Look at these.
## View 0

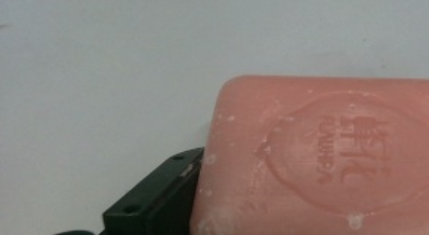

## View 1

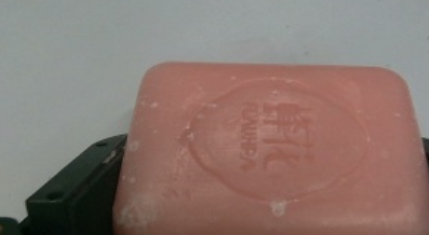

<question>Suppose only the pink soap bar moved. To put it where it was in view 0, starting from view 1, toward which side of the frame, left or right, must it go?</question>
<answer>Right.</answer>
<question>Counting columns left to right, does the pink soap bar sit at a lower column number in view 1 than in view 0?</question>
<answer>Yes.</answer>
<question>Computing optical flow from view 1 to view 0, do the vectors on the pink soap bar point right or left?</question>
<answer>Right.</answer>
